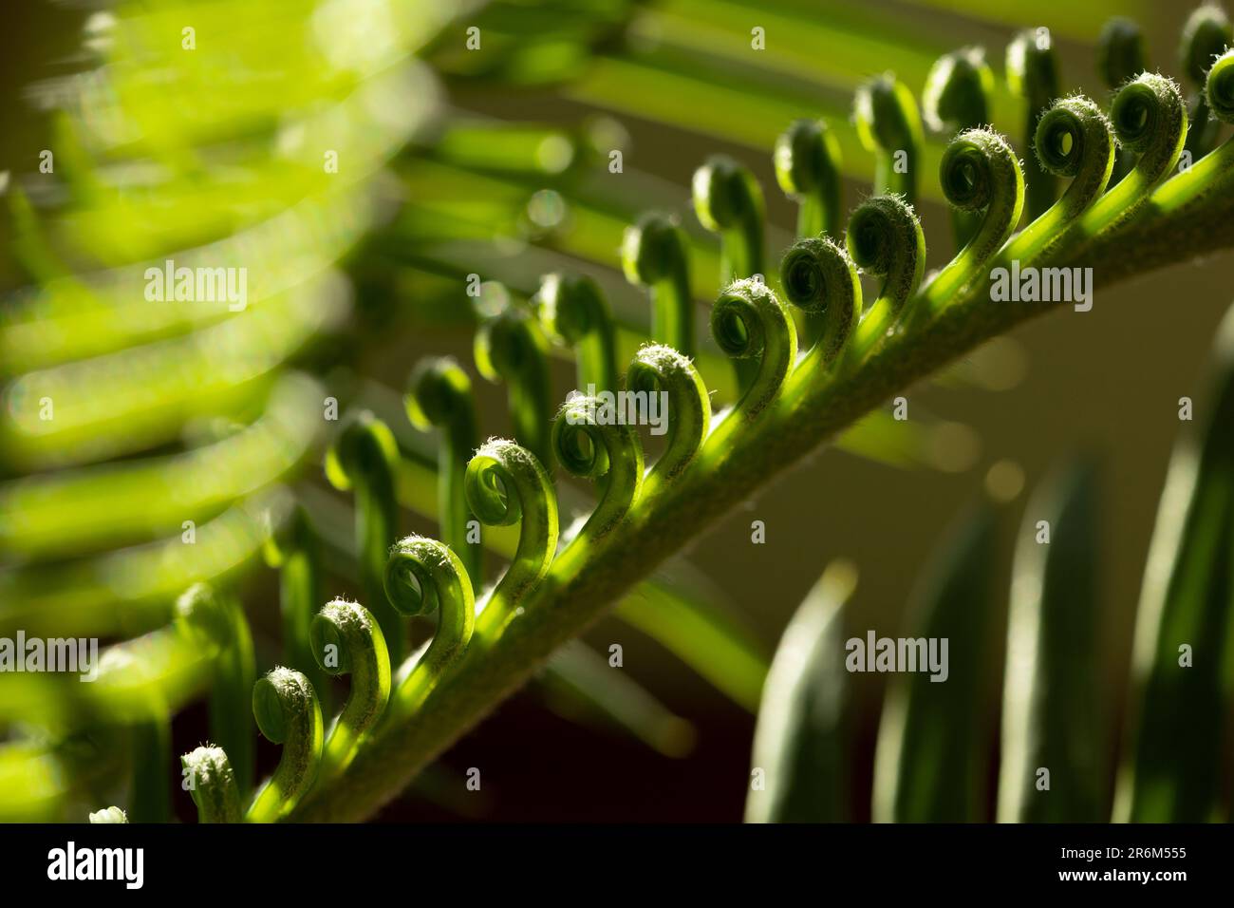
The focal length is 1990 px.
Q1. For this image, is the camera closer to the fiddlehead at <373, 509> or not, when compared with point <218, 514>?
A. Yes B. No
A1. A

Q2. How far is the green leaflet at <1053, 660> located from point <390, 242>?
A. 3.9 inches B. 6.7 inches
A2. A

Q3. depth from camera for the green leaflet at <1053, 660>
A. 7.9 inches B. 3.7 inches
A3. A

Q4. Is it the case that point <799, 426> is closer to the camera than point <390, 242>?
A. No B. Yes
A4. B

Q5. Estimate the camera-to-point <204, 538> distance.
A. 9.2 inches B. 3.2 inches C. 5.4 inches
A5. A

